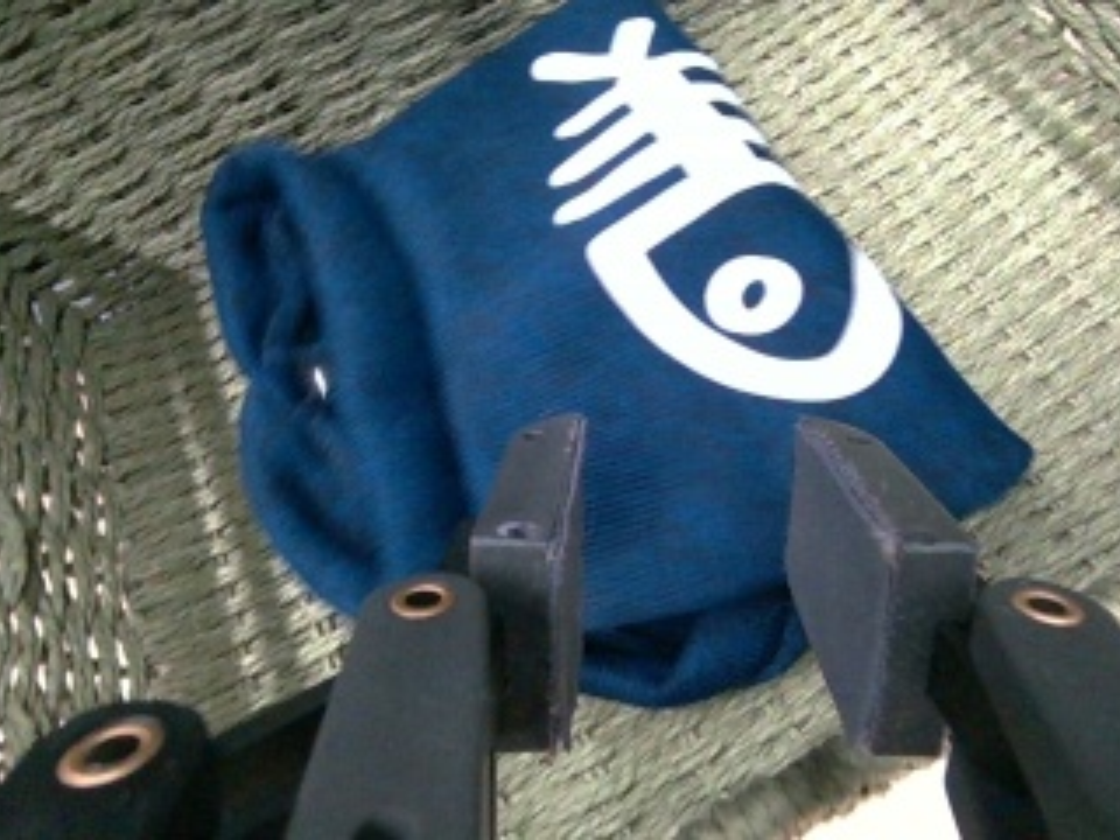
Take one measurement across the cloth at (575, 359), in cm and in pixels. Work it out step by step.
Actual size ≈ 16.4 cm
Opposite edges: (306, 580), (794, 181)
Apparent size = √((794 − 306)² + (580 − 181)²) = 630 px
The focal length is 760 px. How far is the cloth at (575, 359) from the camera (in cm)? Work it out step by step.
Depth = focal length × actual size / apparent size = 760 × 16.4 / 630 = 19.8 cm
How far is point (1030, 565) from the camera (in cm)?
21.0
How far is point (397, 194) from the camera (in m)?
0.22
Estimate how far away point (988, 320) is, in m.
0.24
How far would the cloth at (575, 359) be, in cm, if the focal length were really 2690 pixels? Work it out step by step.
Depth = focal length × actual size / apparent size = 2690 × 16.4 / 630 = 70.0 cm
